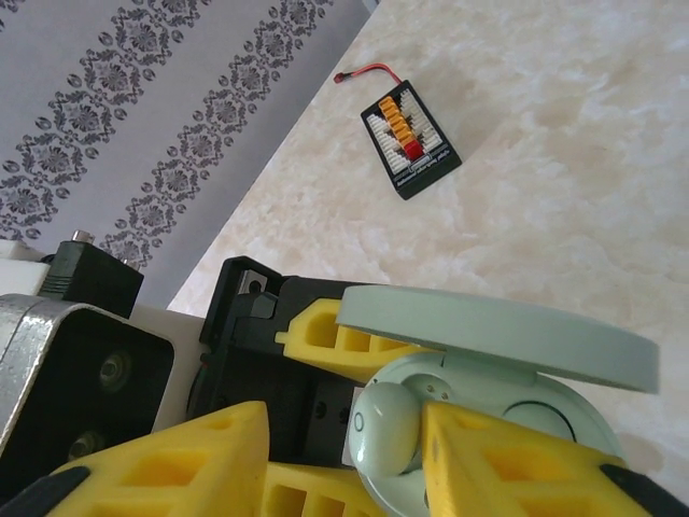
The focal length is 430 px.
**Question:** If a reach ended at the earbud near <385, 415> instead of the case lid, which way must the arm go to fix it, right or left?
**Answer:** right

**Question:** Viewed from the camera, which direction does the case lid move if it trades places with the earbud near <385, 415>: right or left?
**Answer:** left

